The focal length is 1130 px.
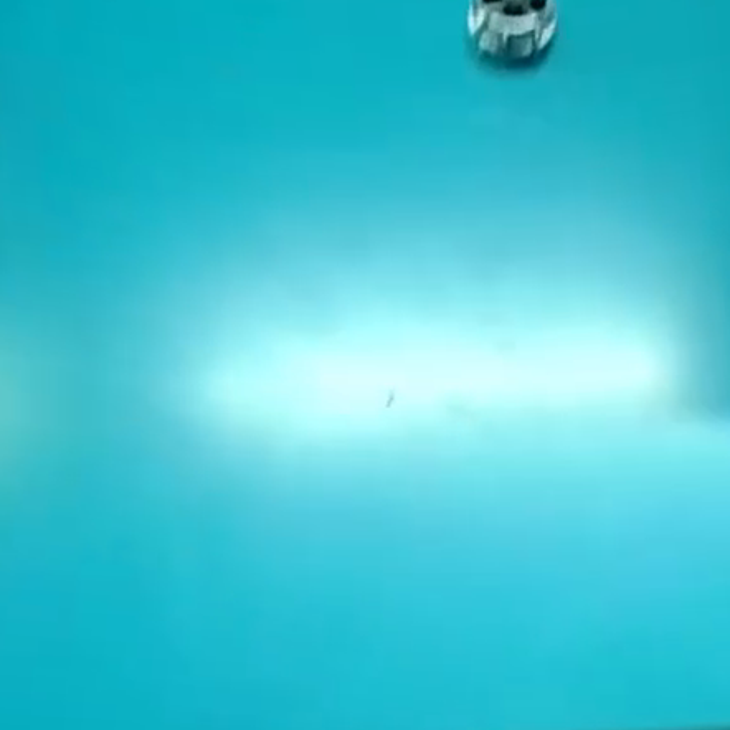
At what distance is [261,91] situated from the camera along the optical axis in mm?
461

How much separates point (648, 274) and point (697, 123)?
8.3cm

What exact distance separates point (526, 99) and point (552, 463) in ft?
0.660

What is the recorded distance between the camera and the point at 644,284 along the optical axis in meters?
0.506

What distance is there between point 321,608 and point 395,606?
42 mm

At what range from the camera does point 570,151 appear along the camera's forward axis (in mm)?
472

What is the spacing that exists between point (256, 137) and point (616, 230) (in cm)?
16.0

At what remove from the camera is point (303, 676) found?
1.901 ft

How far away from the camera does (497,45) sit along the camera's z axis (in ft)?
1.084

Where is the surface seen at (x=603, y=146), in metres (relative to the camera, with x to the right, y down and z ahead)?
(0.100, -0.092, 0.467)

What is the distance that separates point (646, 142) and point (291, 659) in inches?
12.28

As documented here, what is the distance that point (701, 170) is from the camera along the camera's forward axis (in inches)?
18.19

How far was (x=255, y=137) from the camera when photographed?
471 mm

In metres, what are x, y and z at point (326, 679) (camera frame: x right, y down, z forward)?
(-0.020, 0.162, 0.582)

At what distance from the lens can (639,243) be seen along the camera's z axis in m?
0.492

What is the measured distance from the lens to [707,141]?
17.64 inches

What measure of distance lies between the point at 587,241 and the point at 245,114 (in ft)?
0.521

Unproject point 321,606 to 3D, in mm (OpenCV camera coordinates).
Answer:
(-22, 123, 576)

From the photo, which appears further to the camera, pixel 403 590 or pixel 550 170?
pixel 403 590

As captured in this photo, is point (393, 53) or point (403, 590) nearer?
point (393, 53)

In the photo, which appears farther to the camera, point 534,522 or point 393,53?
point 534,522
